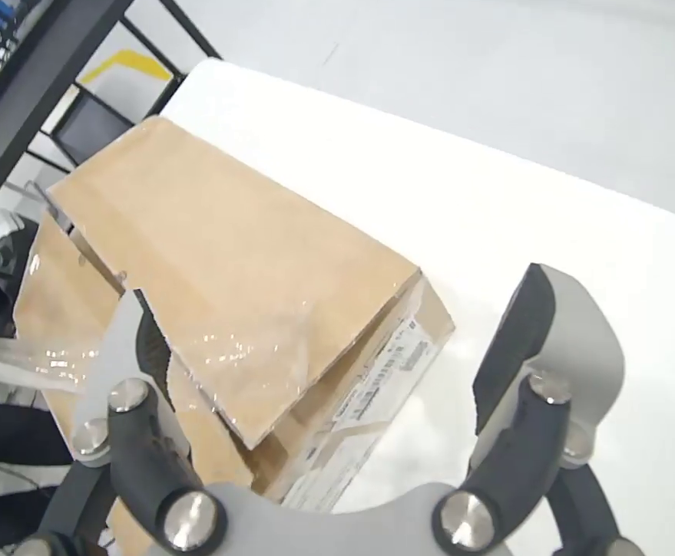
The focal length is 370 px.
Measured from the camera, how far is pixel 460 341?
0.328 metres

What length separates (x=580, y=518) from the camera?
2.89 inches

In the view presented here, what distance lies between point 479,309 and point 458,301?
0.020m

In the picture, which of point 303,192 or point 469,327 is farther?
point 303,192

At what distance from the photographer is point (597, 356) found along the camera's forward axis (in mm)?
80

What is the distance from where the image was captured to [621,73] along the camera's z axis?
91.9 cm

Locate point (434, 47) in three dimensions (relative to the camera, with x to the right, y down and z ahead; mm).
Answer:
(325, -776, 1175)

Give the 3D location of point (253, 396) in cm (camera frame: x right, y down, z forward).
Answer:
(-4.1, 5.7, 18.1)

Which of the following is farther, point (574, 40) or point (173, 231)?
point (574, 40)

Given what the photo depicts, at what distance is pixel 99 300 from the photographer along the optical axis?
0.890 ft

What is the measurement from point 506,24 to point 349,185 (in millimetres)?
1125

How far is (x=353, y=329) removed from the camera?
7.47 inches

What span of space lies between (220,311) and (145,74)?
2.117m

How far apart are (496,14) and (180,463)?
59.24 inches

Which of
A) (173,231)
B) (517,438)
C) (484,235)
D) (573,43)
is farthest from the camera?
(573,43)

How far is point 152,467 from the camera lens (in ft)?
0.227

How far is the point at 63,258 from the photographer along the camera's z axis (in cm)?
30.0

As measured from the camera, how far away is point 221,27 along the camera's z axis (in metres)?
1.679

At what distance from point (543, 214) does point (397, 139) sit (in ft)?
0.588

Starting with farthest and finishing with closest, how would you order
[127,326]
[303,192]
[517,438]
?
[303,192], [127,326], [517,438]

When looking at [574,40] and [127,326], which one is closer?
[127,326]

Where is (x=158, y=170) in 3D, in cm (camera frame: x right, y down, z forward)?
(-14.8, -8.6, 29.8)

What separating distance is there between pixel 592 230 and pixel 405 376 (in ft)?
0.664
